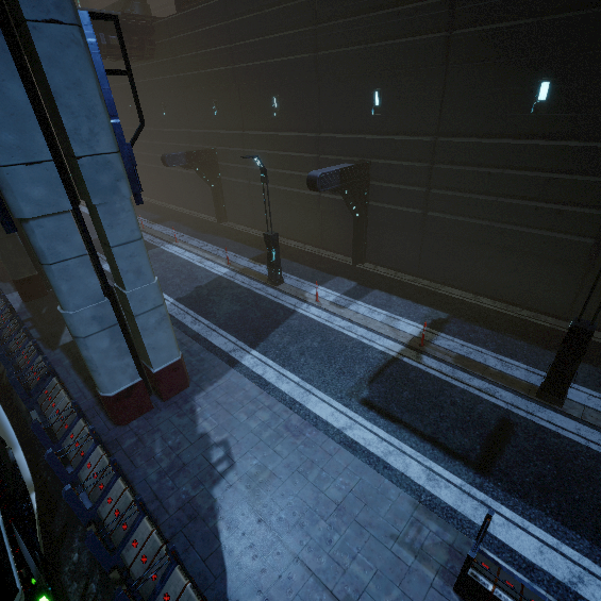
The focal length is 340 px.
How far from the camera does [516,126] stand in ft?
37.3

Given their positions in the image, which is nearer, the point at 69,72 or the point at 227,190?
the point at 69,72

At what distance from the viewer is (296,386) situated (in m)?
10.2

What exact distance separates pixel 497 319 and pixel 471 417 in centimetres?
537

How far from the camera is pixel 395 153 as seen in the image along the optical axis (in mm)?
14432

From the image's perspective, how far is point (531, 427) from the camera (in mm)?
8477

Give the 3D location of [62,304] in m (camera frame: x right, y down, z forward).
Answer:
(-5.09, 0.10, 7.42)

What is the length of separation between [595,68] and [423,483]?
1218cm

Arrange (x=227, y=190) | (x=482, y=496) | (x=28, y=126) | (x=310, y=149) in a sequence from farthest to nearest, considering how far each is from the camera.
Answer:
1. (x=227, y=190)
2. (x=310, y=149)
3. (x=482, y=496)
4. (x=28, y=126)

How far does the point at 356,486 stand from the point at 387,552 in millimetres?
1373

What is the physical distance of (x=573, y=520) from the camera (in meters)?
6.53

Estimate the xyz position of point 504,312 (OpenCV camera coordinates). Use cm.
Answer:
(799, 47, 1309)

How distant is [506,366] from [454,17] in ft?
37.5

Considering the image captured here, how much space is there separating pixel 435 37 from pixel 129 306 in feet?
43.3

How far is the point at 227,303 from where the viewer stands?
48.6 ft

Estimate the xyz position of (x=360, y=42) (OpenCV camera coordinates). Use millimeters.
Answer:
(2384, -10221, 13763)

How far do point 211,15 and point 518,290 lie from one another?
20.6 meters

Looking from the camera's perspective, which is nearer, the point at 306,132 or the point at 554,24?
the point at 554,24

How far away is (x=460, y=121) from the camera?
12474mm

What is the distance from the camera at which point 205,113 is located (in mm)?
22529

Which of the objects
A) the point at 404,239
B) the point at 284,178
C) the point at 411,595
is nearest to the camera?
the point at 411,595

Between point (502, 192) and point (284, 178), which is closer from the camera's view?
point (502, 192)

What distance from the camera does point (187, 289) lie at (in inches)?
636
